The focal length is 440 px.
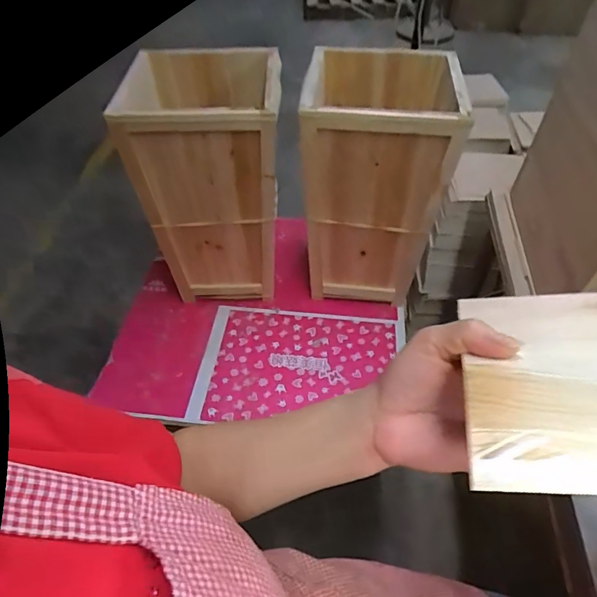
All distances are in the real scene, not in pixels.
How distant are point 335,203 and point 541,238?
0.38 meters

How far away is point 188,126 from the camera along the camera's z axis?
2.134ft

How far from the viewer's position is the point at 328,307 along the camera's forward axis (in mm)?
999

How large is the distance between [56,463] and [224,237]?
641mm

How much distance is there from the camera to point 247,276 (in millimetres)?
914

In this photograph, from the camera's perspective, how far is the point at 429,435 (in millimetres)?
286

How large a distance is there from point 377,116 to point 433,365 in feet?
1.51

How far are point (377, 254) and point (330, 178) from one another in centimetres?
17.8

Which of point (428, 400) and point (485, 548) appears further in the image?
point (485, 548)

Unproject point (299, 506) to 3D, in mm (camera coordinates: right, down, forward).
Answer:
(3, 533, 1117)

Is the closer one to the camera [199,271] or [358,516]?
[199,271]

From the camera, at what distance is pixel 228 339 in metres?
0.92

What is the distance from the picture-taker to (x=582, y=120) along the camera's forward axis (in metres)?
0.63

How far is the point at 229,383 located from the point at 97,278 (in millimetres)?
936

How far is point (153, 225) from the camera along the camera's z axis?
2.590ft

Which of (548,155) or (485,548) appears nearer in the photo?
(548,155)

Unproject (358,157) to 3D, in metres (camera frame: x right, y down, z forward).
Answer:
(0.097, -0.229, 0.709)

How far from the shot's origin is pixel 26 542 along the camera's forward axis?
0.636ft

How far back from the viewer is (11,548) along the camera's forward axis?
7.42 inches

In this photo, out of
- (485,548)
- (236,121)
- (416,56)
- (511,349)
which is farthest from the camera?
(485,548)

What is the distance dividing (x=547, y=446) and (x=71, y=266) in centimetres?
163.8

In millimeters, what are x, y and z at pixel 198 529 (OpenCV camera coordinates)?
(-58, 135, 255)

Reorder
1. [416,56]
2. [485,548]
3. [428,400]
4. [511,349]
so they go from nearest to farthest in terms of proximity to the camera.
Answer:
[511,349]
[428,400]
[416,56]
[485,548]
